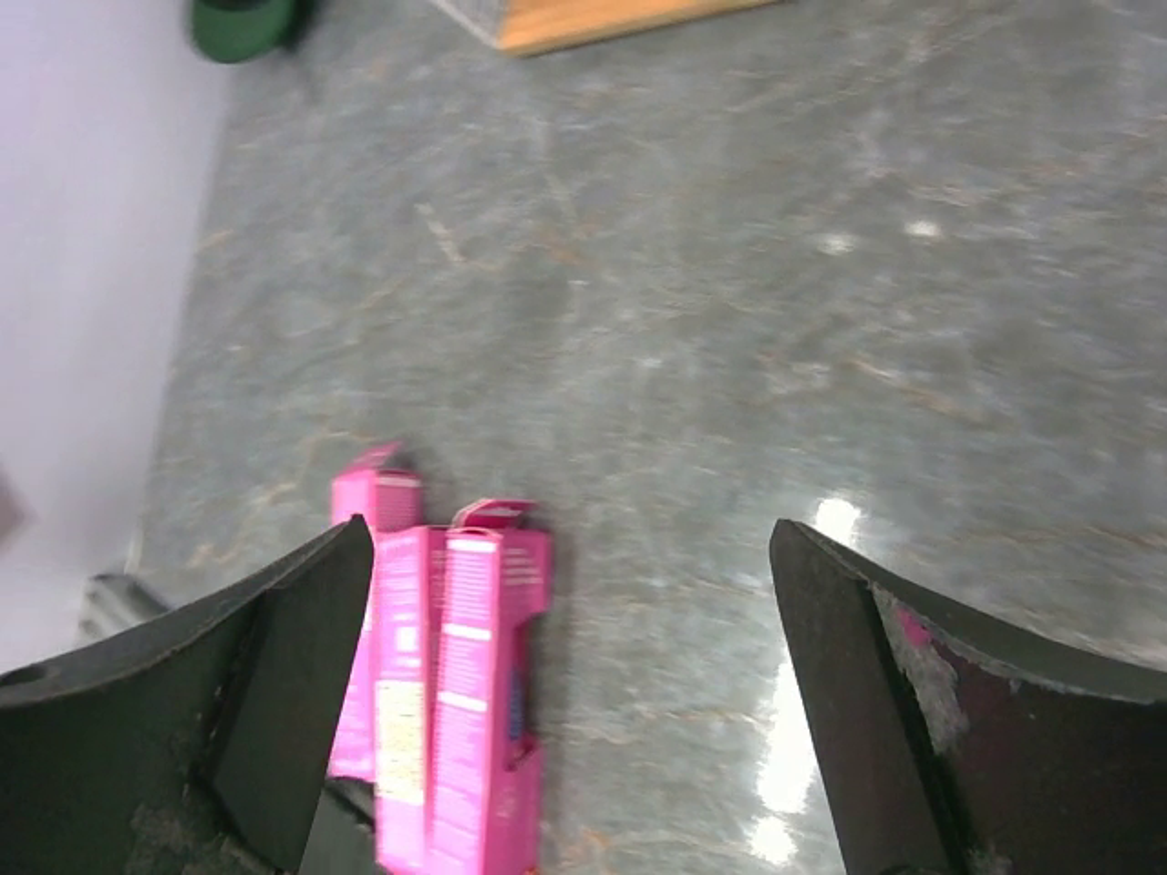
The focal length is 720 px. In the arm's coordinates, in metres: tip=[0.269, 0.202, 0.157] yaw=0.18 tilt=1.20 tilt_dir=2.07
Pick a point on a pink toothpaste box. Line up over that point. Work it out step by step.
Pink toothpaste box: pixel (487, 755)
Spot straight below the gripper: (823, 562)
Gap right in the picture ≈ -0.137 m
Gap up in the picture ≈ -0.077 m
Picture right, in the arm's axes = (cos(yaw), sin(yaw)) = (cos(0.18), sin(0.18)) = (0.984, 0.179)
Picture up, in the arm's axes = (-sin(yaw), cos(yaw)) = (-0.179, 0.984)
Move = gap right × picture right + gap up × picture up = -0.137 × (0.984, 0.179) + (-0.077) × (-0.179, 0.984) = (-0.121, -0.100) m
Goal = tip + move = (0.269, 0.202) + (-0.121, -0.100) = (0.148, 0.102) m
Length of the move = √((-0.121)² + (-0.100)²) = 0.157 m
Lined up to begin with (within 0.02 m)? 0.157 ≥ 0.02, so no
